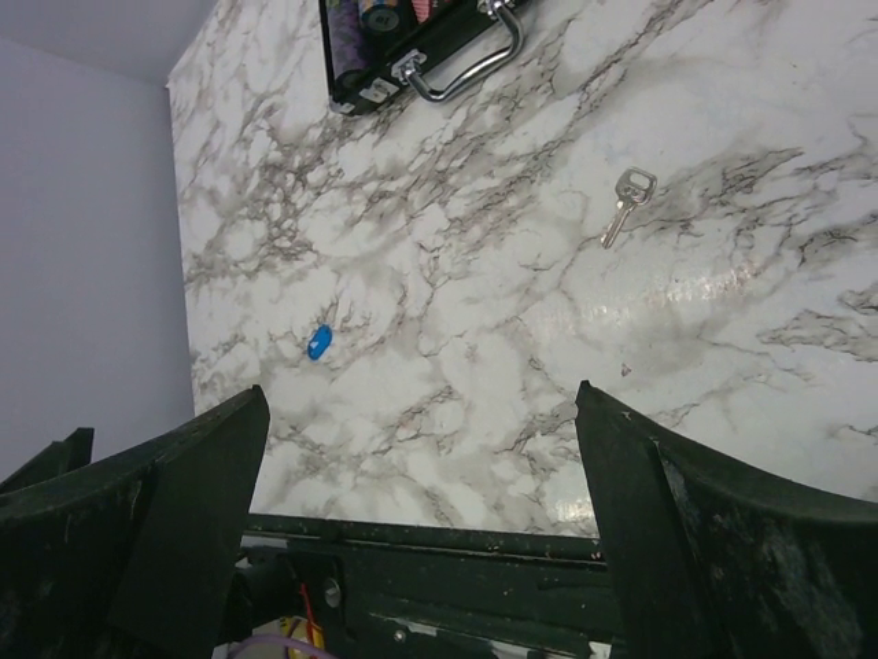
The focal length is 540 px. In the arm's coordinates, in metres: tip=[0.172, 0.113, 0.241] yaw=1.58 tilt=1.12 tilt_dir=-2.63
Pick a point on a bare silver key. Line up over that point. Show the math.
Bare silver key: at (635, 186)
Spot straight below the gripper: (709, 374)
Gap right in the image: about -0.040 m
Gap up in the image: about 0.119 m
Image right, in the arm's axes = (cos(yaw), sin(yaw)) = (cos(1.58), sin(1.58)) = (-0.009, 1.000)
Image up, in the arm's axes = (-sin(yaw), cos(yaw)) = (-1.000, -0.009)
Move = gap right * image right + gap up * image up = -0.040 * (-0.009, 1.000) + 0.119 * (-1.000, -0.009) = (-0.119, -0.041) m
New position = tip + move = (0.172, 0.113) + (-0.119, -0.041) = (0.053, 0.072) m
Length of the move = sqrt((-0.119)^2 + (-0.041)^2) = 0.126 m
Lined up before the move (within 0.02 m)? 0.126 >= 0.02, so no
